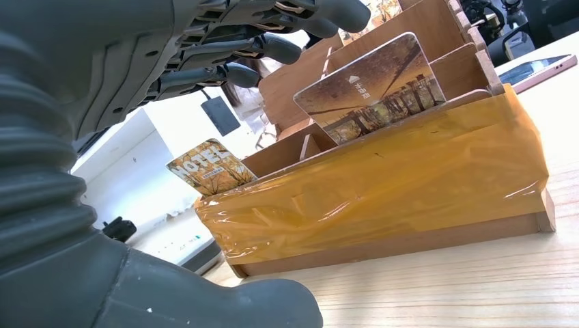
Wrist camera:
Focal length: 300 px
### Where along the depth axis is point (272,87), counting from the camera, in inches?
Looks like 11.9 inches.

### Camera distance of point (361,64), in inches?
Its depth is about 4.2 inches.

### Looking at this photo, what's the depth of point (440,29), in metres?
I'd estimate 0.196 metres.

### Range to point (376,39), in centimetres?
21.8 centimetres.

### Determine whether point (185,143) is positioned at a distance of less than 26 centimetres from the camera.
no

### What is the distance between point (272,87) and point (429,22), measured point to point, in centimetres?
I'd say 15.5 centimetres.

